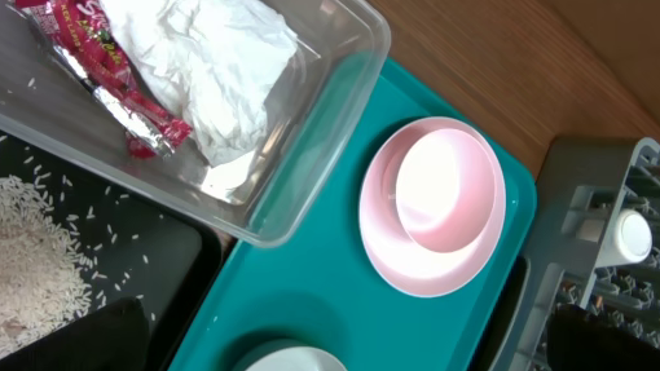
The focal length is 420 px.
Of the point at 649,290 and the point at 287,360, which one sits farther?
the point at 649,290

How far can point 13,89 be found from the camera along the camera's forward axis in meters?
0.301

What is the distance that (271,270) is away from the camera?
1.274ft

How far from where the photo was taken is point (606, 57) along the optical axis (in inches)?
21.09

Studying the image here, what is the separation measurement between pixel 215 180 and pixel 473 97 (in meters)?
0.296

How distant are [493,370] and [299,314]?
0.234 metres

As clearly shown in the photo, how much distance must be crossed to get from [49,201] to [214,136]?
0.127 metres

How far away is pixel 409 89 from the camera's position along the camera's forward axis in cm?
42.4

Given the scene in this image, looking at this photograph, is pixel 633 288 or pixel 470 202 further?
pixel 633 288

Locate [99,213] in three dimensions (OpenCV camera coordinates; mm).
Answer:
(-177, 22, 330)

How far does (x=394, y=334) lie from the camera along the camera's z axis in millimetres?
448

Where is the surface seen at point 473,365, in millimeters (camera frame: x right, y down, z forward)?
(165, 207, 481)

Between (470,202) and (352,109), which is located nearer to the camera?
(352,109)

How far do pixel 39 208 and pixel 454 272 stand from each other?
0.386 meters

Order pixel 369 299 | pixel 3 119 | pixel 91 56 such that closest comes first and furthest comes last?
1. pixel 3 119
2. pixel 91 56
3. pixel 369 299

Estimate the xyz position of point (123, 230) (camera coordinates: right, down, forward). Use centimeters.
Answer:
(-16.2, 3.5, 33.8)

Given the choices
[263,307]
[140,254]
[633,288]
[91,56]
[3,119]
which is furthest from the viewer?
[633,288]

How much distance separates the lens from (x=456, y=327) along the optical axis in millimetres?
479

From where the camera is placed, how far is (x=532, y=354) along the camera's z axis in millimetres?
439

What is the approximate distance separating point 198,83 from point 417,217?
0.254 m

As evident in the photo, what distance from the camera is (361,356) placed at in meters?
0.434

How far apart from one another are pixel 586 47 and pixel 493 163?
24.2cm

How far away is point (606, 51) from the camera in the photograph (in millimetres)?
527
